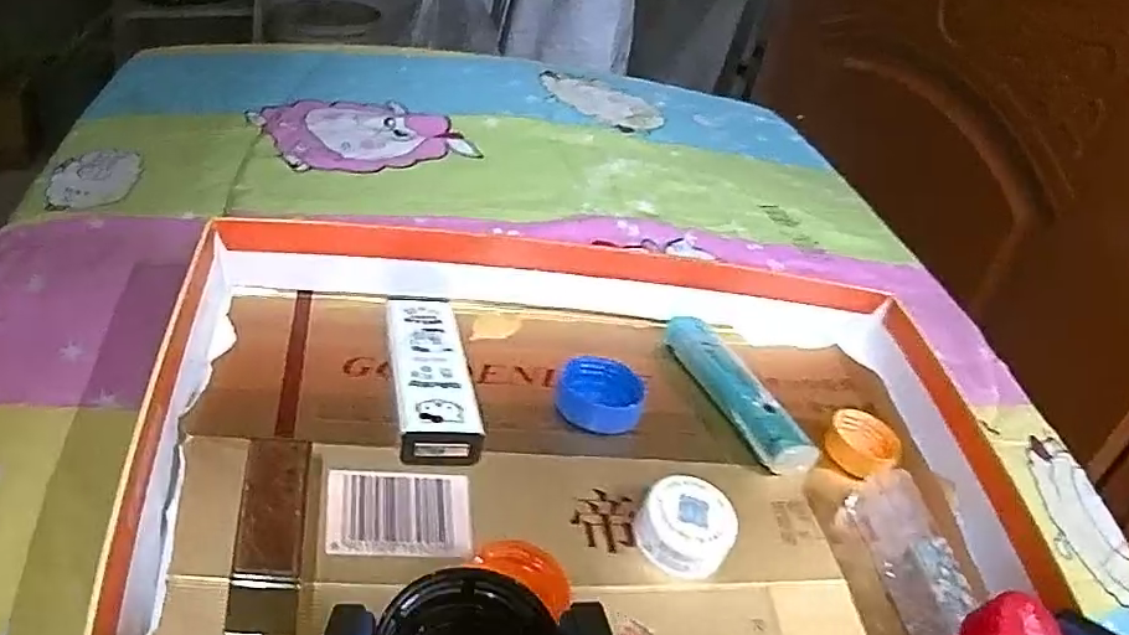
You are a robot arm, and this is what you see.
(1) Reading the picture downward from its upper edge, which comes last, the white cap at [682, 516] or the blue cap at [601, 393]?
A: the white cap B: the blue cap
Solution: A
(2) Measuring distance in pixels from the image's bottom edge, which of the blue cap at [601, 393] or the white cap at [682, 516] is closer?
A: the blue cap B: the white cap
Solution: B
